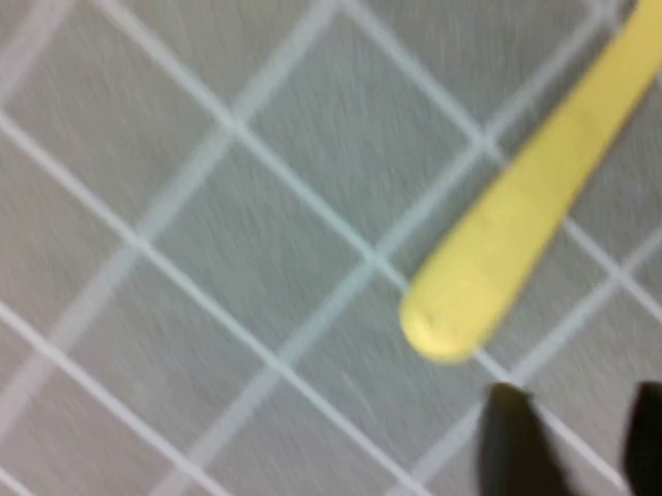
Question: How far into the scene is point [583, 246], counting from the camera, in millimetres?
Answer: 160 mm

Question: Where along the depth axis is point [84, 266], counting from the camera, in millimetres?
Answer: 165 mm

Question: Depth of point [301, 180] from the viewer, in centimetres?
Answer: 15.9 cm

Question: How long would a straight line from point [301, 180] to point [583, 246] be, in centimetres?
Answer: 7.3 cm

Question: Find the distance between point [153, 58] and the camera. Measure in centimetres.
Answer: 15.3 cm

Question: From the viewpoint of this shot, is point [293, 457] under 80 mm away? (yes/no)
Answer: no

